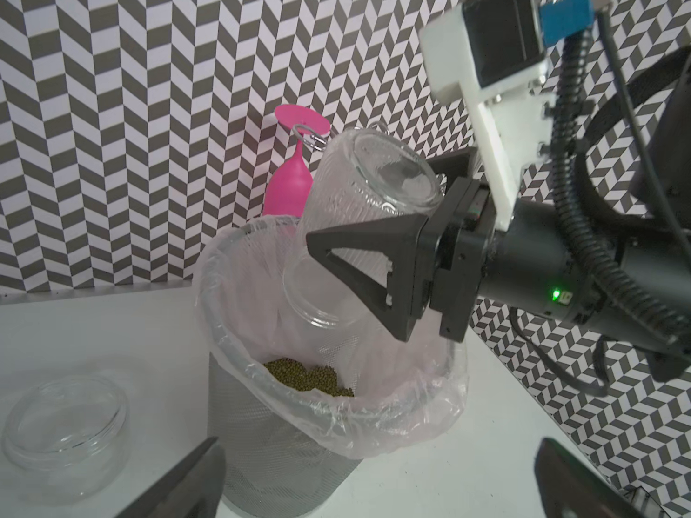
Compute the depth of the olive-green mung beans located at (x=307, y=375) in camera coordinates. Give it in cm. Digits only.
43.4

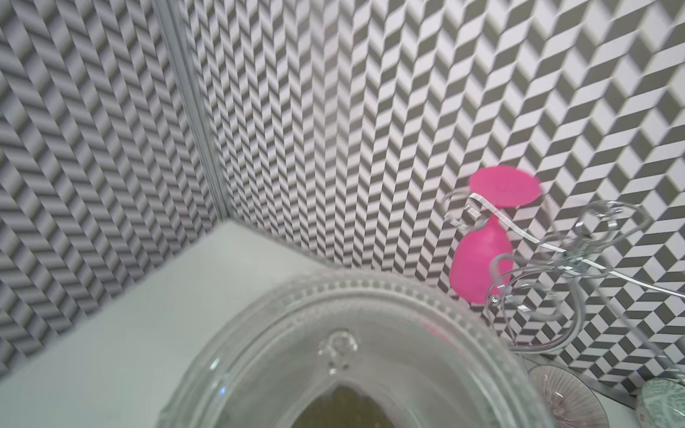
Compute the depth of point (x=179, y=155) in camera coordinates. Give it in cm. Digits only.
65.5

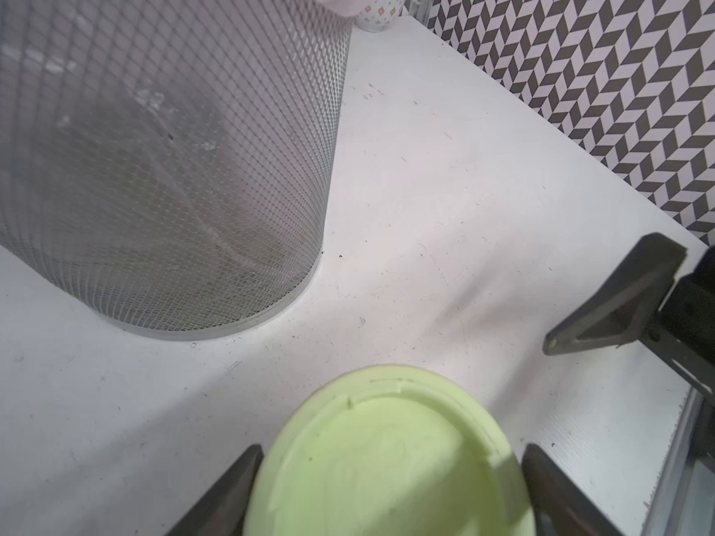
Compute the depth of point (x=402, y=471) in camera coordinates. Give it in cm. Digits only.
9.6

